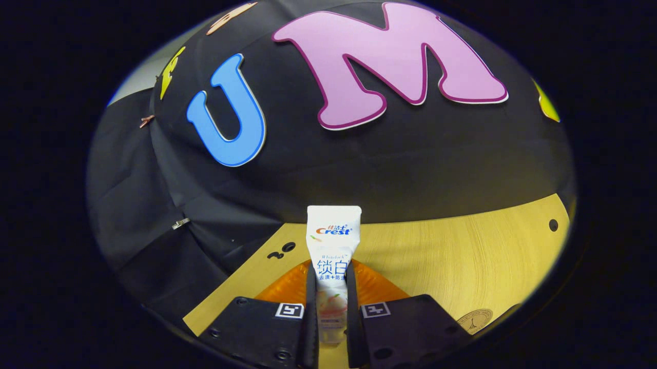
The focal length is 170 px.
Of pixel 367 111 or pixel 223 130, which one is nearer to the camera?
pixel 367 111

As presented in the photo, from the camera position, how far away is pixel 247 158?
0.416 metres

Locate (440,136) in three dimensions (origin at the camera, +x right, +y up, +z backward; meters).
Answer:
(0.195, 0.106, -0.229)

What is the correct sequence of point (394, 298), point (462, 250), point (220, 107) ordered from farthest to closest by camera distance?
point (220, 107) → point (462, 250) → point (394, 298)

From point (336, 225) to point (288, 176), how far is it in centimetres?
33.2

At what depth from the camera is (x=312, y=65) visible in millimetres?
210

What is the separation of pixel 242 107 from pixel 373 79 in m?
0.292

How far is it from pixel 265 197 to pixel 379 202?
1.206 feet

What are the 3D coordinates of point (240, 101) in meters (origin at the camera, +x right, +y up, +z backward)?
(-0.204, 0.232, -0.292)

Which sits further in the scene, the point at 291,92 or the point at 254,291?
the point at 254,291

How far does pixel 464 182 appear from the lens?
0.265 metres

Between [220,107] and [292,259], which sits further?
[292,259]

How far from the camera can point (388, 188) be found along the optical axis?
1.164ft

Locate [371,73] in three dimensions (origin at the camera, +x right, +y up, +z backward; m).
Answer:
(0.068, 0.211, -0.196)

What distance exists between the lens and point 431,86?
0.174m

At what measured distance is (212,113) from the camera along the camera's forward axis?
0.334m

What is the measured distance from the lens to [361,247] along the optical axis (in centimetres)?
40.5

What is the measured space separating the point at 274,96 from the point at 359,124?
7.32 inches

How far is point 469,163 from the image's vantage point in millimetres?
234

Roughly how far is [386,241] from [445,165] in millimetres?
252

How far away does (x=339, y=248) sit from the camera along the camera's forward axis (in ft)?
0.393

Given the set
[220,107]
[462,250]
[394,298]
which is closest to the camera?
[394,298]

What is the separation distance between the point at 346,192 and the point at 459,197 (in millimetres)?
281
